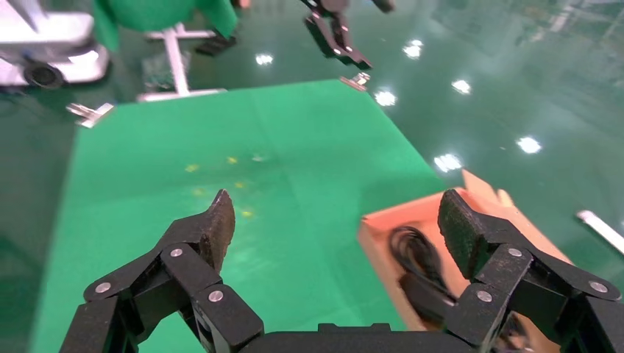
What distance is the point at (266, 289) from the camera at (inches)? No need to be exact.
16
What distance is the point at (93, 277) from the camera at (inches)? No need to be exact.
15
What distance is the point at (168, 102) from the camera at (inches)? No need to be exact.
26
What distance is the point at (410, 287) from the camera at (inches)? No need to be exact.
16
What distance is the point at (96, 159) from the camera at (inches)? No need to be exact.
21
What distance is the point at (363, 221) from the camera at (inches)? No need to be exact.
17
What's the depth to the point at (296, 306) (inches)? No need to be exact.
15
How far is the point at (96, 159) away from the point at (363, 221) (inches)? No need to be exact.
18
